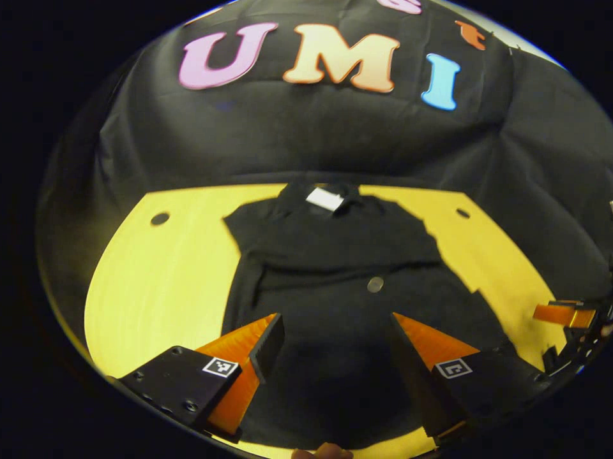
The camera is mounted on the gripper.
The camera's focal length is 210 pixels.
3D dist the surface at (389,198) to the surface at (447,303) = 33.6 centimetres
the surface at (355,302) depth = 23.1 centimetres
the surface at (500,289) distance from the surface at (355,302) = 28.9 centimetres
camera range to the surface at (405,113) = 53.2 centimetres
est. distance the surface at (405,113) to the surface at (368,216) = 50.7 centimetres
